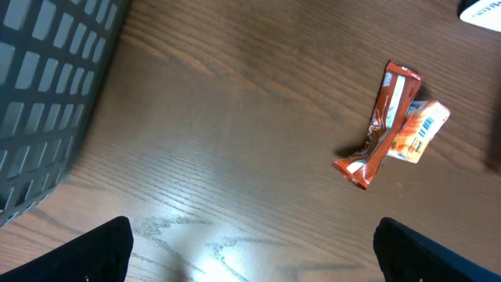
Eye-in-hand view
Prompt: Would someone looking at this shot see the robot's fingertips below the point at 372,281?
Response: no

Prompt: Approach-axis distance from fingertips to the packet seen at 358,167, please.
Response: 198 mm

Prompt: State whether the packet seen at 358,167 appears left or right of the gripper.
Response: right

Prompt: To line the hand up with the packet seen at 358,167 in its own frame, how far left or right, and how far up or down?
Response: 132 mm to the right; 95 mm down

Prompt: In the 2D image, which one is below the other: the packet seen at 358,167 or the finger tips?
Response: the finger tips

